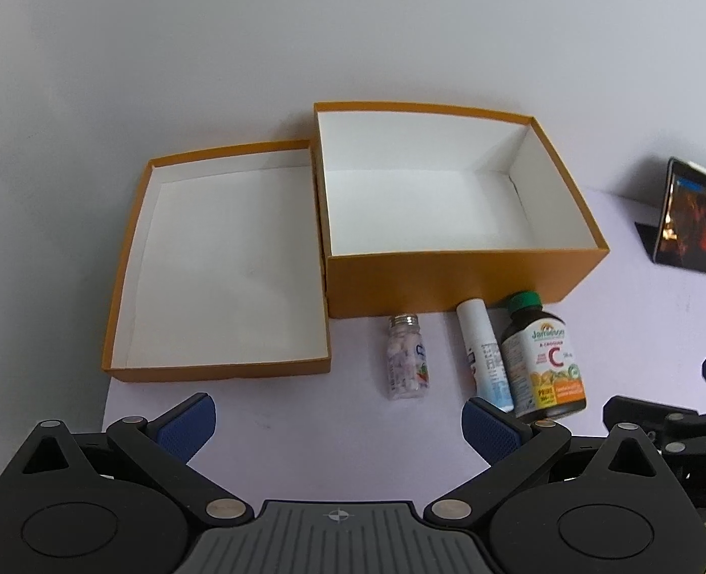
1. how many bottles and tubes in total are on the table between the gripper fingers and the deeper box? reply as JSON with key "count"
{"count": 3}
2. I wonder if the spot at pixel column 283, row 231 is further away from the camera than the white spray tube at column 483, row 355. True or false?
True.
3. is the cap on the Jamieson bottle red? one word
No
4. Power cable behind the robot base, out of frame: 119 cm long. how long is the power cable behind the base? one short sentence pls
The power cable is 119 cm long.
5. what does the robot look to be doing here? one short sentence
It looks to be packing the small bottles and tube into the open box.
